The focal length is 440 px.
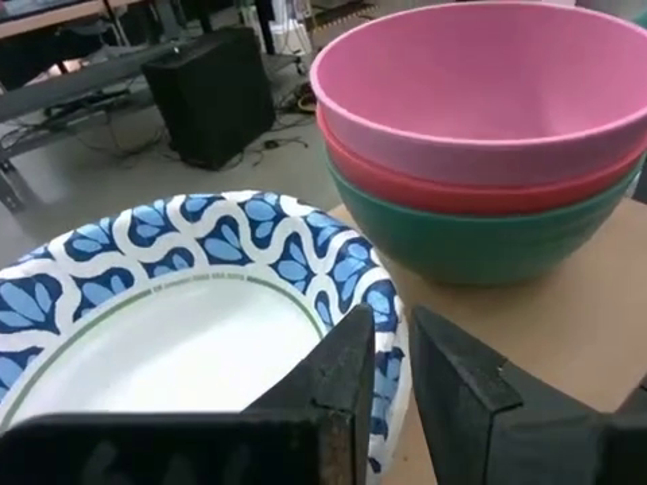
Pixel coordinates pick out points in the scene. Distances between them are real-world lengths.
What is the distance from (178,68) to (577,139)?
7.262ft

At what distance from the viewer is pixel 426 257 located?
19.0 cm

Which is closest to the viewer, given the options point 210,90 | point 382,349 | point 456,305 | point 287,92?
point 382,349

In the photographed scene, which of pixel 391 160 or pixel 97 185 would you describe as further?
pixel 97 185

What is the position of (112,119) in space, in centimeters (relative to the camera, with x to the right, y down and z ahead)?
(-121.9, -71.5, 261.1)

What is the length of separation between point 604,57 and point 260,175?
7.151 feet

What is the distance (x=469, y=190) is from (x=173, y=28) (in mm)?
2756

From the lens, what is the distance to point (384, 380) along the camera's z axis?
0.12 m

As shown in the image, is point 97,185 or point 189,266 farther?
point 97,185

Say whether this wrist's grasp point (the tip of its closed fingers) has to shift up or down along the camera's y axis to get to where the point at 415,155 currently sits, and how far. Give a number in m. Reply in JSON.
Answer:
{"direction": "up", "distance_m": 0.050}

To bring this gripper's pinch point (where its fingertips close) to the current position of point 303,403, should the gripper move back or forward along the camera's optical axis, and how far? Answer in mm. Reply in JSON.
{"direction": "back", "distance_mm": 49}

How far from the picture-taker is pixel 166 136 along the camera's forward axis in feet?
9.27

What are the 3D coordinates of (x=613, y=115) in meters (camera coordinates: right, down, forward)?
(0.138, -0.061, 0.199)

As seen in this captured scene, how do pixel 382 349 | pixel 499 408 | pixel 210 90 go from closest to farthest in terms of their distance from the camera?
pixel 499 408 < pixel 382 349 < pixel 210 90

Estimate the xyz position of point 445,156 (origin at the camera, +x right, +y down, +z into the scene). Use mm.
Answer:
(41, -29, 145)

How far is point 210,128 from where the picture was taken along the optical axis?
7.629 feet

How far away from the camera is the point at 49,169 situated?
2785mm

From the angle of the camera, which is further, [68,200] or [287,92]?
[287,92]

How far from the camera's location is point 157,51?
2337mm

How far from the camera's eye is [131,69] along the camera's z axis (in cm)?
240.4

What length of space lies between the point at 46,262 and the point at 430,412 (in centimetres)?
18.7

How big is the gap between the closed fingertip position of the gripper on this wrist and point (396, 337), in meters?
0.03

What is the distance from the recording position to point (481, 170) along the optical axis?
0.14 metres

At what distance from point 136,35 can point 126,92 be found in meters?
0.35

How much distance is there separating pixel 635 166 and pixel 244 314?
175 millimetres

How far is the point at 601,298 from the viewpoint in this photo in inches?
8.15

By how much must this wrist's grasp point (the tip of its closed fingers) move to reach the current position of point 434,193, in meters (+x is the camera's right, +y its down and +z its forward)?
(0.023, -0.038, 0.049)
